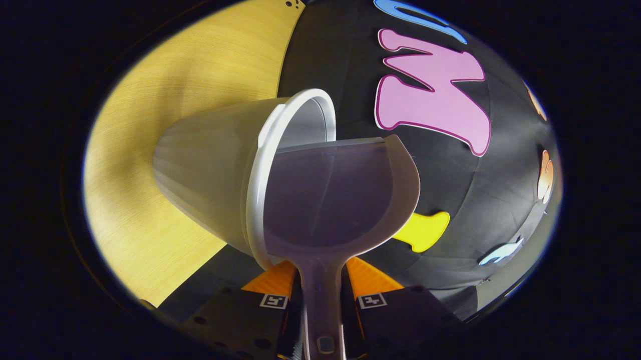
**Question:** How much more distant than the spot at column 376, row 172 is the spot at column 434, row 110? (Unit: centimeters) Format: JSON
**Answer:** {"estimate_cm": 14.3}

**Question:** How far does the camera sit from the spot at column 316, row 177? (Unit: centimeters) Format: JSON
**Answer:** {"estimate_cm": 16.3}

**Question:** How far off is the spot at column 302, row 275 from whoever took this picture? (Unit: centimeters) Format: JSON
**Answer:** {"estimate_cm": 9.3}

